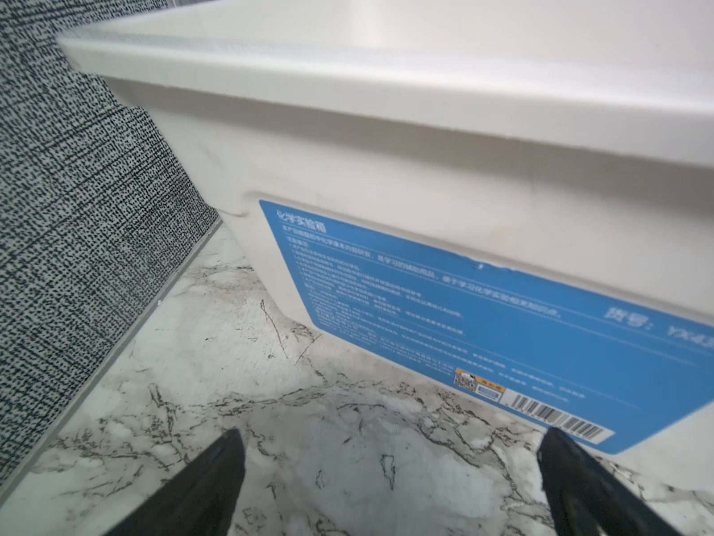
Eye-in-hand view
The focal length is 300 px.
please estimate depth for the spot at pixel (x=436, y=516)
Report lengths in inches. The depth is 6 in.
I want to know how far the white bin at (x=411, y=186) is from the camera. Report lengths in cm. About 10 cm.
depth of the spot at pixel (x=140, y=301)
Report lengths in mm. That's 344 mm.
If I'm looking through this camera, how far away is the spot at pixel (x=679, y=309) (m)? It's 0.08 m away.
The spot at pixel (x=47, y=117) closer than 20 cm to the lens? No.
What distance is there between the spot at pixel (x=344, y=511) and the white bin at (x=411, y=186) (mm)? About 155 mm.
